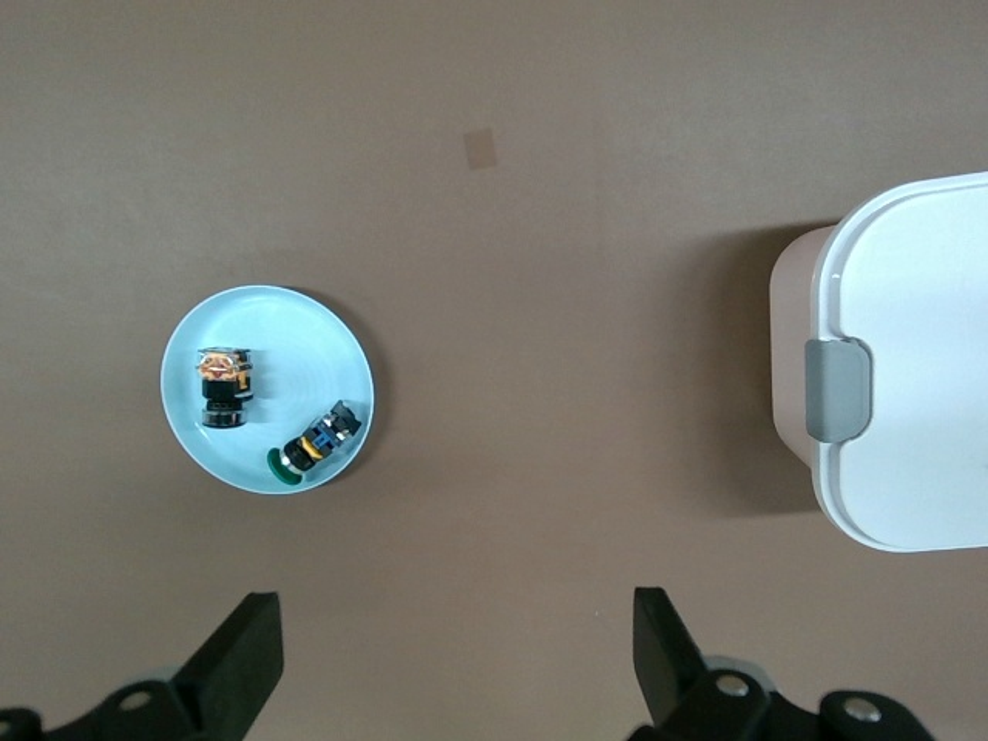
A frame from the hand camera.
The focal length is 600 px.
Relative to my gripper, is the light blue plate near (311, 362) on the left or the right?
Relative to the gripper, the light blue plate near (311, 362) is on the left.
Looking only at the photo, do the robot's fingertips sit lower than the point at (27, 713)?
No.
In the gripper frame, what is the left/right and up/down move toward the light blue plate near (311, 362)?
The sideways and vertical offset from the gripper's axis to the light blue plate near (311, 362) is 0.154 m to the left and 0.044 m up.
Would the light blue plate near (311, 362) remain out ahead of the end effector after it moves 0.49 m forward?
no
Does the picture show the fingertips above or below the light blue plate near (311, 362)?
The fingertips appear below the light blue plate near (311, 362) in the picture.
